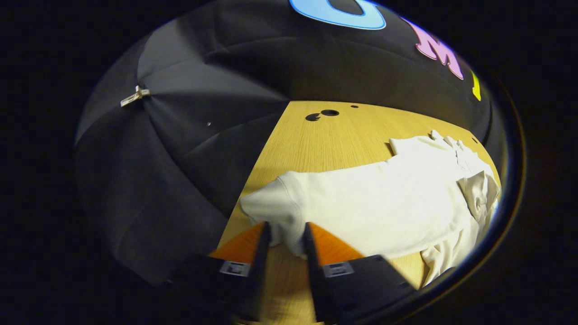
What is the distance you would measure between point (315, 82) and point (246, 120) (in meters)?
0.272

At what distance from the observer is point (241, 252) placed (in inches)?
3.16

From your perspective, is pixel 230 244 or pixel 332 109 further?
pixel 332 109

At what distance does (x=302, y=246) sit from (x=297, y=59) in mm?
490

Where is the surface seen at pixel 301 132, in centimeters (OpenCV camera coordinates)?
(2.7, -7.8, 28.3)

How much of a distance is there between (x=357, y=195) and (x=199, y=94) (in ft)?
1.581

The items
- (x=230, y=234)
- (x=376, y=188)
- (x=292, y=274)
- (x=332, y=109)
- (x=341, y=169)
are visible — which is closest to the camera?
(x=292, y=274)

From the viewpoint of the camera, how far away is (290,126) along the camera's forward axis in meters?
0.308

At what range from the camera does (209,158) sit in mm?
435

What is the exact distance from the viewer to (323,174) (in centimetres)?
17.4

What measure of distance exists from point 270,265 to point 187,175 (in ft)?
1.497

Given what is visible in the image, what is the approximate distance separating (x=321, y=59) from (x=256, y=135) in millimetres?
358

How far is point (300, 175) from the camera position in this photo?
0.545ft

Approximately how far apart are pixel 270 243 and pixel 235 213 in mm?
60

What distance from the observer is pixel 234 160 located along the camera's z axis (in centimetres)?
47.2

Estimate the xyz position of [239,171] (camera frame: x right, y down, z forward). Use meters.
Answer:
(-0.173, 0.021, 0.493)

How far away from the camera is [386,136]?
0.253m

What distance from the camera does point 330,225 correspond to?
128 mm

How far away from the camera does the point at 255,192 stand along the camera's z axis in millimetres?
156

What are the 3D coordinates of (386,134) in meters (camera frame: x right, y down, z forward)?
(0.219, -0.080, 0.261)

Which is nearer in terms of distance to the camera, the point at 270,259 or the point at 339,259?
the point at 339,259

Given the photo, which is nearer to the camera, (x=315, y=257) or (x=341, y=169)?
(x=315, y=257)

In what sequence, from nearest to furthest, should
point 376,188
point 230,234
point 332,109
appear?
point 230,234, point 376,188, point 332,109
